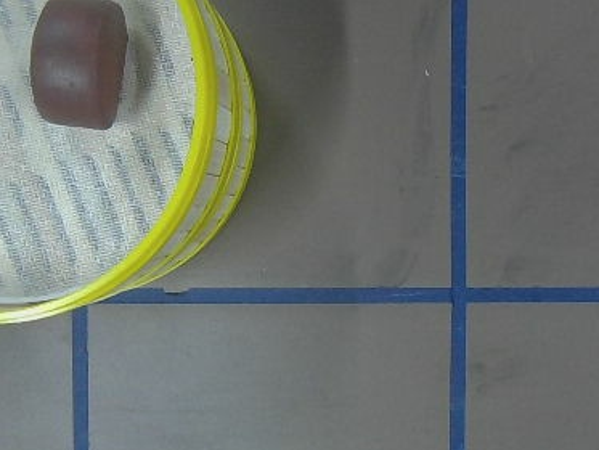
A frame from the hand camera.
Depth comparison of point (215,55) and point (532,429): the farther is point (532,429).
Measured point to point, point (588,229) and point (215,55) are 25.5 cm apart.
Of point (166,285) and point (119,229), the more remote from the camera is point (166,285).
Of point (256,415) and point (13,280), the shallower in depth is point (13,280).
The scene depth at point (588,229) is 45.9 cm.
Taking depth into account, point (13,280) and point (119,229) are 6.2 cm apart.
